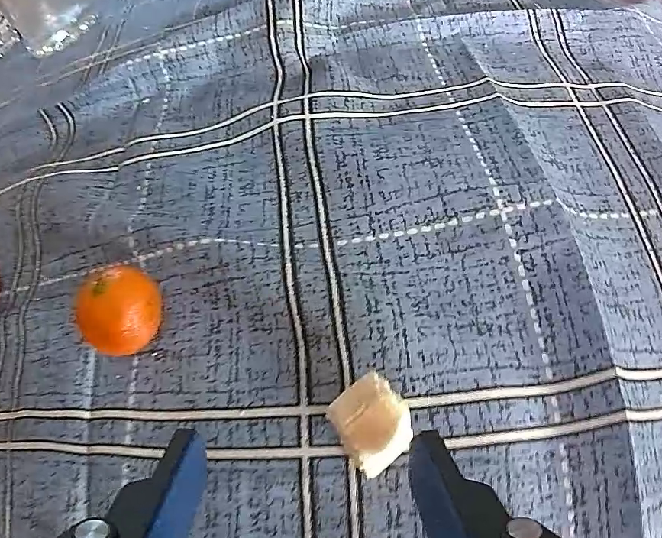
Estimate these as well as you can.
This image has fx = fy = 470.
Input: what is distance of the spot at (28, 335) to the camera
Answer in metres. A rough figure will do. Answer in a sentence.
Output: From where the picture was taken, the spot at (28, 335) is about 0.19 metres away.
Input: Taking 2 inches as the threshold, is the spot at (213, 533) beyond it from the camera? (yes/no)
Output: yes
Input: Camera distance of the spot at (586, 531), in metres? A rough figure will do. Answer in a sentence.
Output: The estimated depth of the spot at (586, 531) from the camera is 0.12 metres.
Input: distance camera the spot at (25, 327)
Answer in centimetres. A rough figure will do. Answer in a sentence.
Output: The spot at (25, 327) has a depth from the camera of 19 centimetres.
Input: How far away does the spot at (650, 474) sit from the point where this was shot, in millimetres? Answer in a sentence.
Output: In this image, the depth of the spot at (650, 474) is roughly 121 millimetres.
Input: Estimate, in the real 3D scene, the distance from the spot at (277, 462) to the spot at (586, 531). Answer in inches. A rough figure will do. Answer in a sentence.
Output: The 3D distance between the spot at (277, 462) and the spot at (586, 531) comes to 4 inches.
